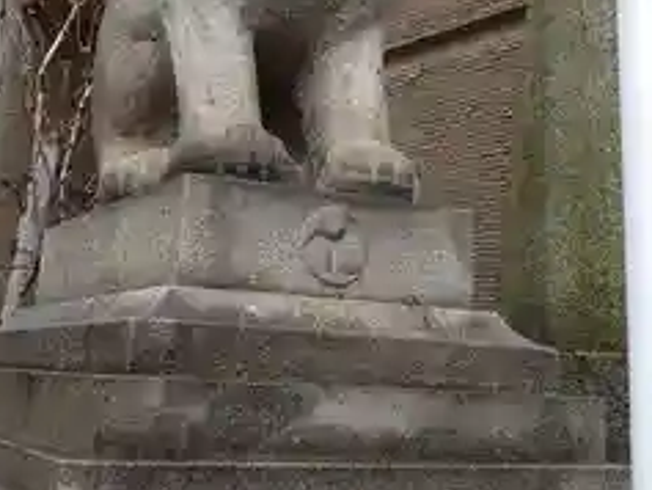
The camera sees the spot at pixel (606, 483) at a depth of 97.1 in.
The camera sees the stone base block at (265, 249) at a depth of 97.2 in.
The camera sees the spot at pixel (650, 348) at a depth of 76.2 in.
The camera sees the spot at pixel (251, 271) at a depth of 96.7 in.
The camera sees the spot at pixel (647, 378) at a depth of 76.0 in.
